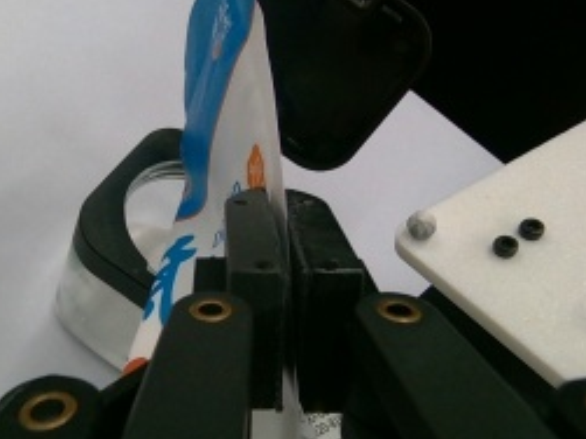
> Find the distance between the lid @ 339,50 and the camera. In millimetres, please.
The camera is 190 millimetres from the lid @ 339,50.
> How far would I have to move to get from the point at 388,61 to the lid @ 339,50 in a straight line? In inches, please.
The distance is about 0.7 inches.
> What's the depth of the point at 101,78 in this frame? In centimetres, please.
31.4 centimetres.
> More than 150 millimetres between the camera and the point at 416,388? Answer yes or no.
no
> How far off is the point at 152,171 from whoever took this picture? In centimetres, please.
The depth is 19.0 centimetres.
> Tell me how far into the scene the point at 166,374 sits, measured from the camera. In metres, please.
It's about 0.059 metres away.
